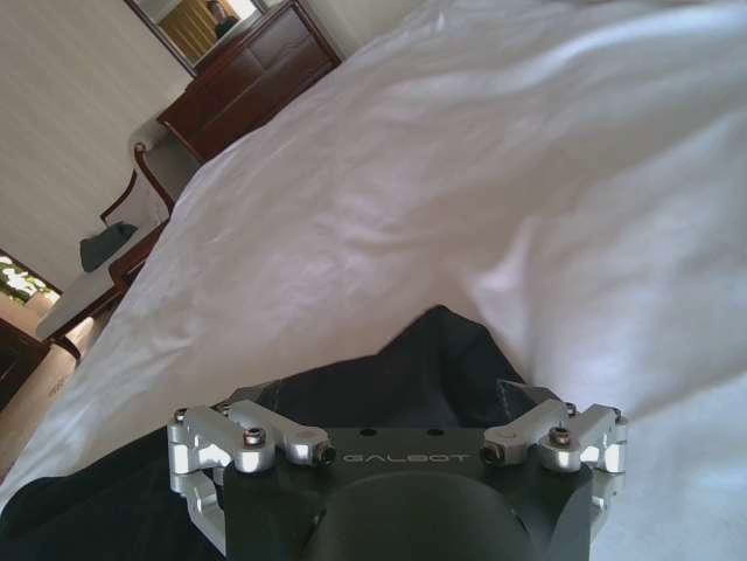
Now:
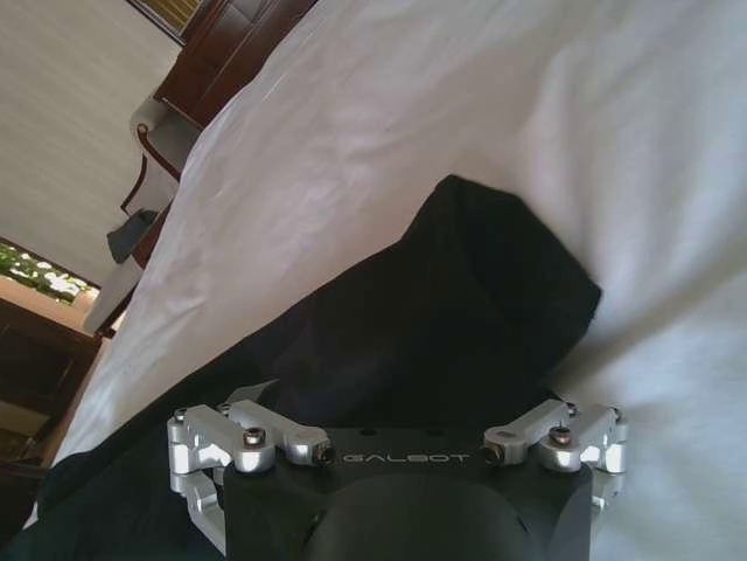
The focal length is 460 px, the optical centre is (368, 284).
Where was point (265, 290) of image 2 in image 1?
[255, 349]
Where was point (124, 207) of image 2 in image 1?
[104, 217]
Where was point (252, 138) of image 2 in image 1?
[256, 193]
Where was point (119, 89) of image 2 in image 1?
[123, 104]
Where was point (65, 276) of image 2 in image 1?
[25, 274]
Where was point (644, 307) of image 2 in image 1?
hidden
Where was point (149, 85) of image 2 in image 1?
[154, 107]
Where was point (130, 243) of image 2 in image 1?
[103, 254]
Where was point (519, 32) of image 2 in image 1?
[504, 178]
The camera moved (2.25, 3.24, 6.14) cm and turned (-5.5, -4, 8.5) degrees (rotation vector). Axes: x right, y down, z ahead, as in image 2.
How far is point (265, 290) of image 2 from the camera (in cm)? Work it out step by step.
In image 1: (255, 349)
Lens distortion: small
With the camera's turn undone = (255, 349) rotated by (5.5, 4, -8.5) degrees = (297, 317)
Disparity in x = 297 - 265 = 32 px
Pixels from centre = 297 - 368 = -71 px
Depth = (focal length * move right - pixels from centre * move ahead) / disparity = (460 * 2.25 - (-71) * 6.14) / 32 = (1035 - (-435.94)) / 32 = 1470.94 / 32 = 46.0 cm
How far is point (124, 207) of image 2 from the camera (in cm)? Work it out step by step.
In image 1: (104, 217)
Lens distortion: small
With the camera's turn undone = (104, 217) rotated by (5.5, 4, -8.5) degrees = (132, 212)
Disparity in x = 132 - 124 = 8 px, too small to triangulate
Depth by eye: about 368.5 cm
